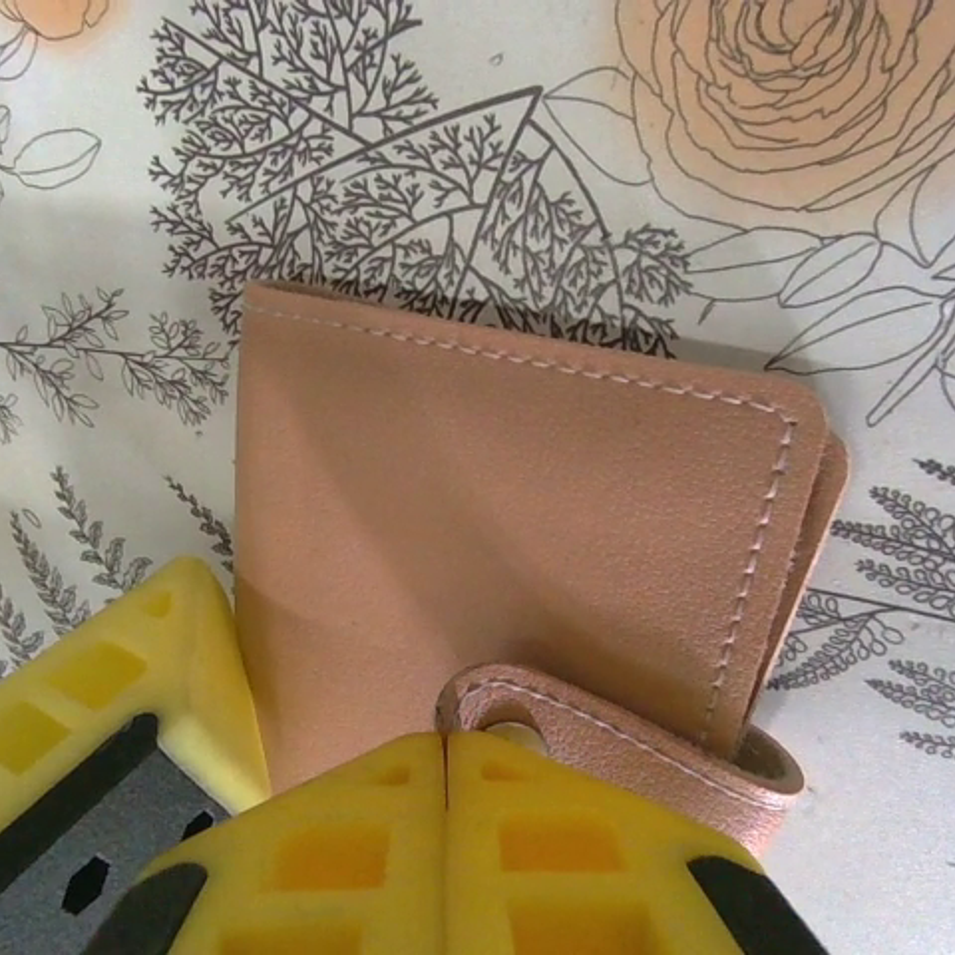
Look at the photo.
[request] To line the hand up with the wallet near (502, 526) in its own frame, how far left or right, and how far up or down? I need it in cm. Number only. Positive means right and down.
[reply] [0.7, -2.4]
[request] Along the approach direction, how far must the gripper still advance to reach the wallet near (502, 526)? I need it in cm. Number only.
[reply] 1.8
